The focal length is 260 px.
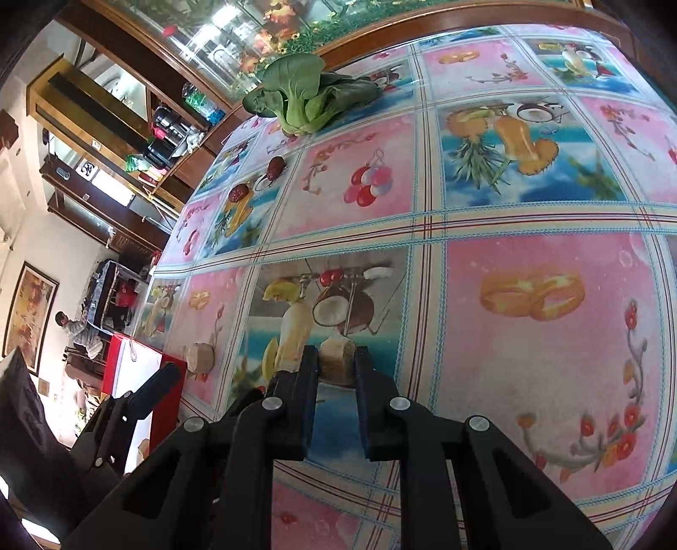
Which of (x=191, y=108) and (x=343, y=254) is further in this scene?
(x=191, y=108)

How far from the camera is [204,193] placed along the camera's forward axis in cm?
40.0

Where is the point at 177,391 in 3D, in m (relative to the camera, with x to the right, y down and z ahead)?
(-0.154, 0.102, 0.204)

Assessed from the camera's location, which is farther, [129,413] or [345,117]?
[345,117]

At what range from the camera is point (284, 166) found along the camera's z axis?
270 mm

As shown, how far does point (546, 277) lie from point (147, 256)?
418.2 centimetres

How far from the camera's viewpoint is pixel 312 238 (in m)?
0.187

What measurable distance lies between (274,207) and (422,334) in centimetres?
18.6

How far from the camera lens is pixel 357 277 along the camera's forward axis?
0.492 feet

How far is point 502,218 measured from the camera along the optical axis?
0.113 meters

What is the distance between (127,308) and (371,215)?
4.366m

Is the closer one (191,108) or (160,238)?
(191,108)

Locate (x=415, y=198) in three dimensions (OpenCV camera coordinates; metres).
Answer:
(0.050, -0.054, 0.150)

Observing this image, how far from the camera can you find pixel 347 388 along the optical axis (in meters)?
0.125

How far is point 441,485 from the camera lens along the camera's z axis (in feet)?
0.144

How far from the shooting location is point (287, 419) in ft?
0.240

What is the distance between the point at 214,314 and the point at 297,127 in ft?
0.729

